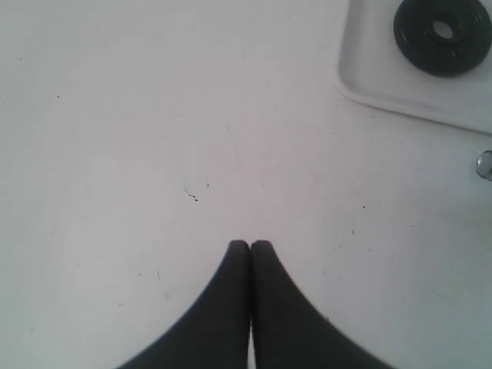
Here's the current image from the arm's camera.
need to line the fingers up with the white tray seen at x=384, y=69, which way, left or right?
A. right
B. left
A.
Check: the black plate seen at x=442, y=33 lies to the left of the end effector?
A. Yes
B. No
B.
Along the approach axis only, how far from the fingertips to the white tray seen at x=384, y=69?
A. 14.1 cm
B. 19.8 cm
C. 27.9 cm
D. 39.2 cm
C.
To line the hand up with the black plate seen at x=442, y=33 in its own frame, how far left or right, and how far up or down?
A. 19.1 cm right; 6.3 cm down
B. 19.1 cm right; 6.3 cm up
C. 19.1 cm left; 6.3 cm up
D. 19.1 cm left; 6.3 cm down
B.
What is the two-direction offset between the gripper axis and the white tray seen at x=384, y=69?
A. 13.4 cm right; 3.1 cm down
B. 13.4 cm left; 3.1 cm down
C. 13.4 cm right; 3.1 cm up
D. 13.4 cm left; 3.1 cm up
C.
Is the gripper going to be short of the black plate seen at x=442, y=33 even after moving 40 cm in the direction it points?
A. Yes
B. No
B.
